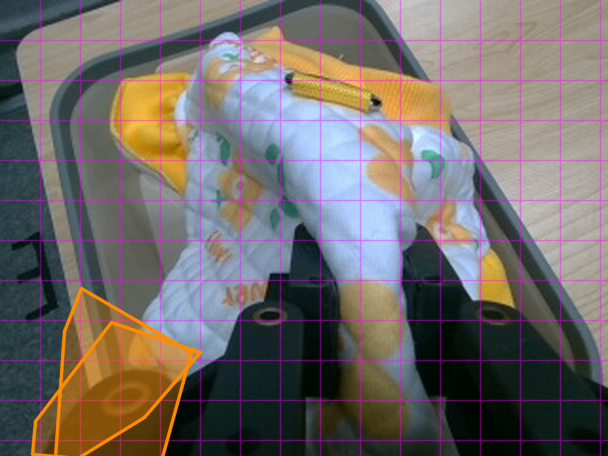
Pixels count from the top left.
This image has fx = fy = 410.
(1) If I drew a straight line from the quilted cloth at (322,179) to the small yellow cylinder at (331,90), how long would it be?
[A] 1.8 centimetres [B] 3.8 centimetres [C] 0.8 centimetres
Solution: B
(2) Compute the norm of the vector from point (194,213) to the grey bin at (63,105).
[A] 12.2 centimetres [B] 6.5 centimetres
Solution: A
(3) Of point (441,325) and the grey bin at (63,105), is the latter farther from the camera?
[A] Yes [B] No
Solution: A
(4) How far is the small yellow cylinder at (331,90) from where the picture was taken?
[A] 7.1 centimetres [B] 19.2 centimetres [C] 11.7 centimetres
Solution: C
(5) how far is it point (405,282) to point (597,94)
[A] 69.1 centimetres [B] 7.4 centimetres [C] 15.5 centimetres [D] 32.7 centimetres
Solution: D
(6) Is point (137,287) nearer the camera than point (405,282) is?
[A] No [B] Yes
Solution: A
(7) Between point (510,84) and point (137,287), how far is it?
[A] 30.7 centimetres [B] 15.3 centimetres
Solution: A
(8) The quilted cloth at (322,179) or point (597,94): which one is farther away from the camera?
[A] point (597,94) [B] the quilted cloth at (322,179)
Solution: A
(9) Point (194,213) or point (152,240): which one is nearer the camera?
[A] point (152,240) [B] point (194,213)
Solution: B
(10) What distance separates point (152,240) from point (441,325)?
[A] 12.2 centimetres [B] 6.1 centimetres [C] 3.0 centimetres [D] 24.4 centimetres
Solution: D
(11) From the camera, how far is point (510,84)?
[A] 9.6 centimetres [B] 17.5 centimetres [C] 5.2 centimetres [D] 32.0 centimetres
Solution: D
